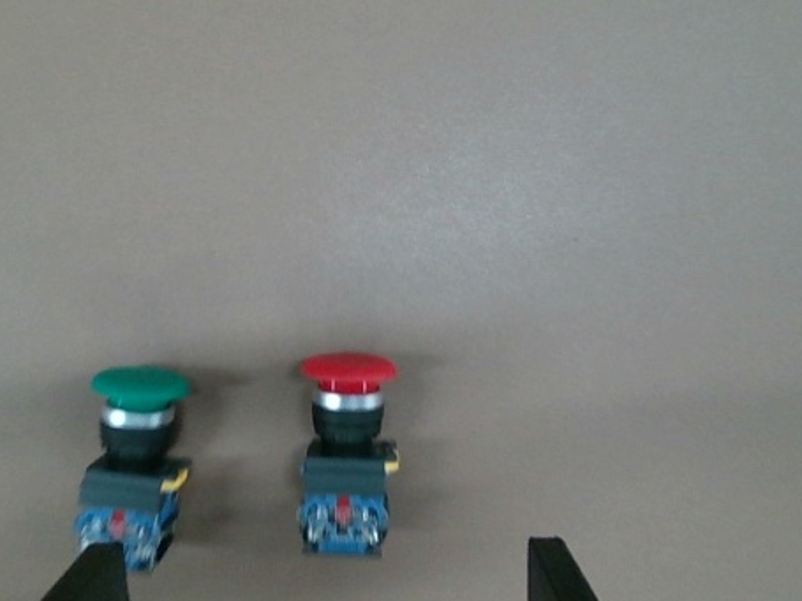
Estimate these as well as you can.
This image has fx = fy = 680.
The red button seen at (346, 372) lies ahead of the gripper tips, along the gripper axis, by 11.4 cm.
